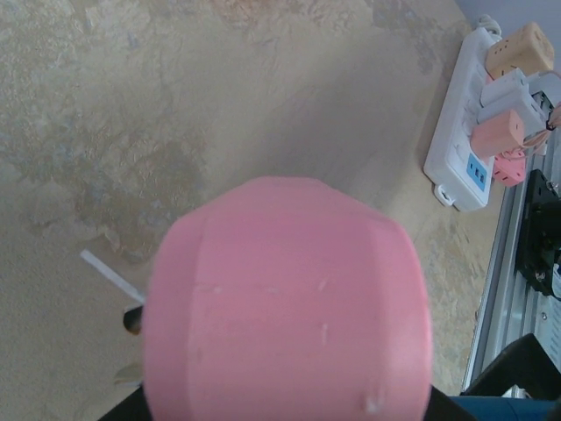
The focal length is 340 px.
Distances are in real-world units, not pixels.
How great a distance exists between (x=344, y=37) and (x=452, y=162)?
173 millimetres

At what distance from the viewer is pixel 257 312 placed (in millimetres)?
51

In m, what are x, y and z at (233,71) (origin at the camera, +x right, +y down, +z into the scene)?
(-0.038, -0.109, 0.266)

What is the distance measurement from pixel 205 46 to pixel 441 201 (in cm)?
28.2

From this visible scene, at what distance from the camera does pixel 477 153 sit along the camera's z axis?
0.381 m

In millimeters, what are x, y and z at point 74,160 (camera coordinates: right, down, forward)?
(-116, -29, 190)

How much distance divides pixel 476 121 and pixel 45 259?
0.441 m

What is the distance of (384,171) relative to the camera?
336mm

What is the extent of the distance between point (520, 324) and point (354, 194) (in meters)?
0.279

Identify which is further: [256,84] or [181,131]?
[256,84]

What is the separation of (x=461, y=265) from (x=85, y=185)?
0.359 m

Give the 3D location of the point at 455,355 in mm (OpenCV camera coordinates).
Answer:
(166, 137, 324)

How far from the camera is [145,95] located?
0.728 feet

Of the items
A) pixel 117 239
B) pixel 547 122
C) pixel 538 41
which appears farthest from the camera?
pixel 538 41

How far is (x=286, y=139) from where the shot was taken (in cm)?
27.8

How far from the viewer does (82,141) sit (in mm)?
195

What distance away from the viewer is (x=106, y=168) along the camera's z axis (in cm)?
19.8

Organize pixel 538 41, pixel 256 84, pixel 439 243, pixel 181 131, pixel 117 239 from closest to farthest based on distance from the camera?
pixel 117 239
pixel 181 131
pixel 256 84
pixel 439 243
pixel 538 41

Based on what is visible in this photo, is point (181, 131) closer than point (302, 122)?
Yes

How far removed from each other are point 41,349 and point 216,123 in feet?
0.552

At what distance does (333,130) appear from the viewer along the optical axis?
31.1cm

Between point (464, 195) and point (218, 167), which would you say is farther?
point (464, 195)

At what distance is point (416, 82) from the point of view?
0.413 meters
